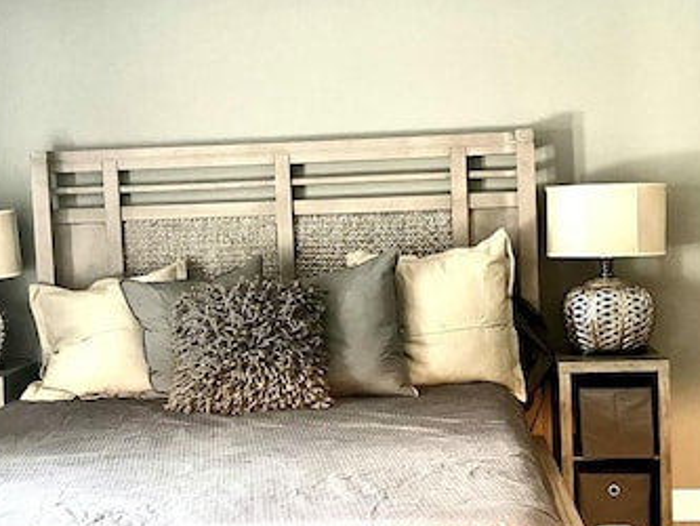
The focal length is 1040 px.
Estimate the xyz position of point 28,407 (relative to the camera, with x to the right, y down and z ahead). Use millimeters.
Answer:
(-1100, 493, 3572)

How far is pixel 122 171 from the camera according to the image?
4238 millimetres

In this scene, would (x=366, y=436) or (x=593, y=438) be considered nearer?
(x=366, y=436)

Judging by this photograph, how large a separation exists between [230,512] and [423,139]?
2053 millimetres

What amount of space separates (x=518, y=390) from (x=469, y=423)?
757mm

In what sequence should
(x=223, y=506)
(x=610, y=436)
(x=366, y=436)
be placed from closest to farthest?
(x=223, y=506) → (x=366, y=436) → (x=610, y=436)

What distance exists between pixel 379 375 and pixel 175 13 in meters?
1.76

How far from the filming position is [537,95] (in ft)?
13.4

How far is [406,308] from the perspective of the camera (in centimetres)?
369

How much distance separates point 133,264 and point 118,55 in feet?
2.80

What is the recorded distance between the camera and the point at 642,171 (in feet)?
13.4

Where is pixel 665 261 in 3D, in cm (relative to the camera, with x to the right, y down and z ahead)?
(124, 0, 408)

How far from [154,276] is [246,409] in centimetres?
89

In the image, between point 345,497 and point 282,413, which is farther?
point 282,413

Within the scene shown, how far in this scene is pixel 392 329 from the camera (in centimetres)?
355

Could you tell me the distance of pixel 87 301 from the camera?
3864 mm

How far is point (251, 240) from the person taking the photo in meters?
4.16

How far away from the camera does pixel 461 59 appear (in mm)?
4118

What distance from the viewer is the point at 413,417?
315 centimetres

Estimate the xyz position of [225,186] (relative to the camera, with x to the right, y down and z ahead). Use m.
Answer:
(-0.50, -0.31, 4.20)

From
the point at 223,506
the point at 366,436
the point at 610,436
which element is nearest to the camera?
the point at 223,506

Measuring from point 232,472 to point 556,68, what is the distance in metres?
2.24

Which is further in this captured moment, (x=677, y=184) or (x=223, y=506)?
(x=677, y=184)
